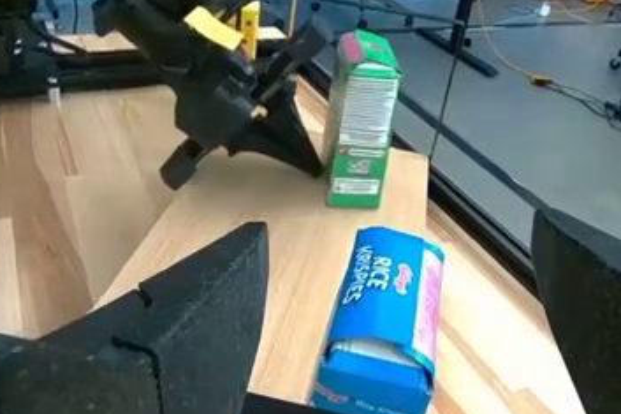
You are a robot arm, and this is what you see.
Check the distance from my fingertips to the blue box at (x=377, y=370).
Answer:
84 millimeters
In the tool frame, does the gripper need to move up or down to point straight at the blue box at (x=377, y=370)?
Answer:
down
